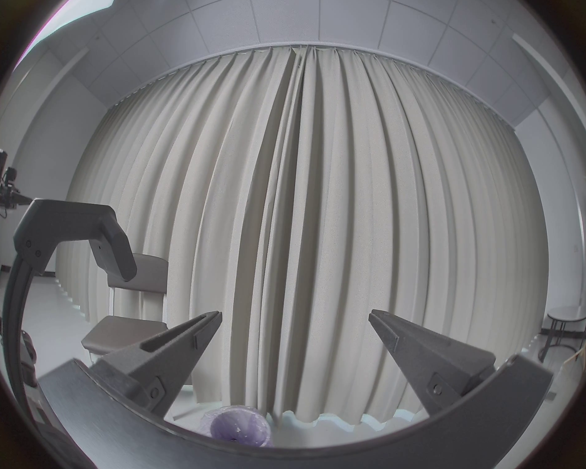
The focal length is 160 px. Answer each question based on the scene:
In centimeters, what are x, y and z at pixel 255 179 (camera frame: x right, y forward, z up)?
(-17.0, 70.0, 25.0)

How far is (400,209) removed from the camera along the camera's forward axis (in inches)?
25.46

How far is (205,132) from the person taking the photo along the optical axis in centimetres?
81.8

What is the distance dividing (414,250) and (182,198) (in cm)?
118.5

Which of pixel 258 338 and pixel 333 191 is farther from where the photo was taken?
pixel 333 191

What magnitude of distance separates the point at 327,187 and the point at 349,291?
477 mm

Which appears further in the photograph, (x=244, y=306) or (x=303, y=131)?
(x=303, y=131)

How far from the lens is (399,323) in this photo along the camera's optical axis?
0.07 meters

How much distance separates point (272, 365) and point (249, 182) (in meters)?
0.83

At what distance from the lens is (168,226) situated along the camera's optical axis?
2.677ft

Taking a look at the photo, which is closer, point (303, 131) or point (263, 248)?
point (263, 248)

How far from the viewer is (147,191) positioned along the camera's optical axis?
2.650 ft

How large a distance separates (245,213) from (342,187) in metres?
0.45

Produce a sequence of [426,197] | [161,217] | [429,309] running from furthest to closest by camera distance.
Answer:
[161,217]
[426,197]
[429,309]

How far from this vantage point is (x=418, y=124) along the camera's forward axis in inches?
27.99

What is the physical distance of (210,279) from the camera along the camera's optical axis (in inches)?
26.83

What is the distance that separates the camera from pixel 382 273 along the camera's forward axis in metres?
0.60

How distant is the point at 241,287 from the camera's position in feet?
2.09

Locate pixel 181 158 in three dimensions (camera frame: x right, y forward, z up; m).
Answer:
(-0.711, 0.841, 0.483)

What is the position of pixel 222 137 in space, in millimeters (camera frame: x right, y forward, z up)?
(-431, 849, 593)

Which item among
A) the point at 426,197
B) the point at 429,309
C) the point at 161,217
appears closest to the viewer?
the point at 429,309

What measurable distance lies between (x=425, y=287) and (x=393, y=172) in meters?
0.56

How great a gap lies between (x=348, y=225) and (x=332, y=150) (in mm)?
388
